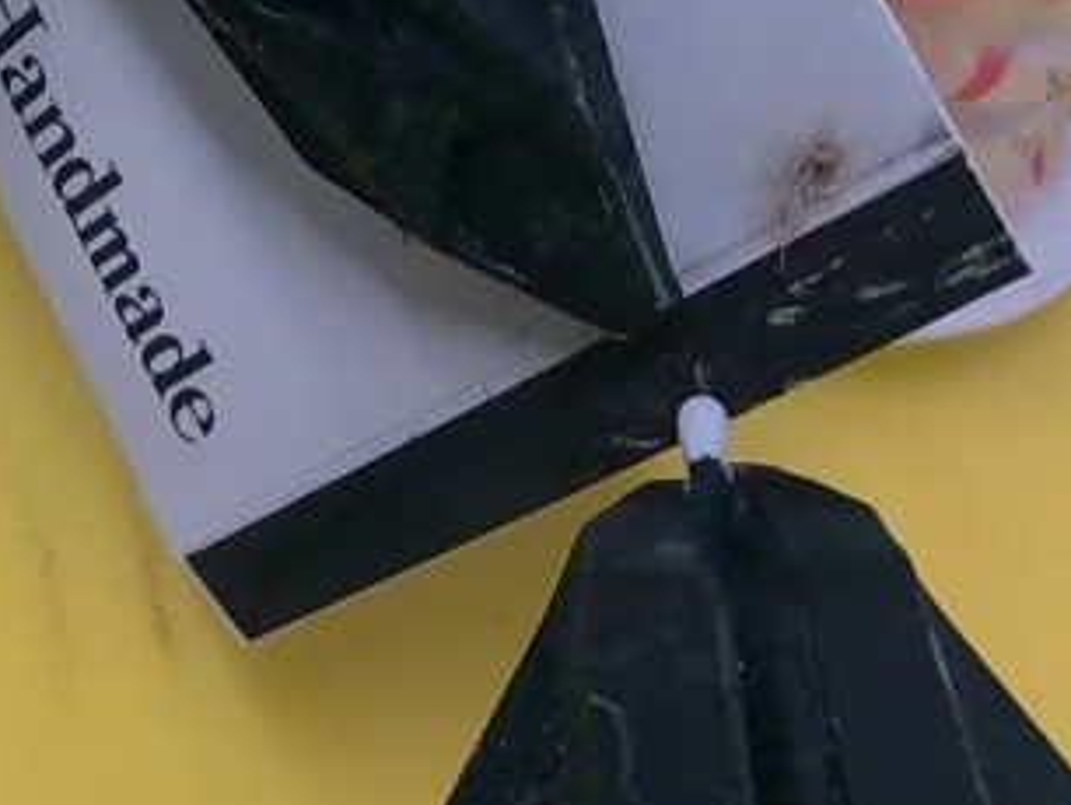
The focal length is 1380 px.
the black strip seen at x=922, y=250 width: 11 mm
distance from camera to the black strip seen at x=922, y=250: 106 mm
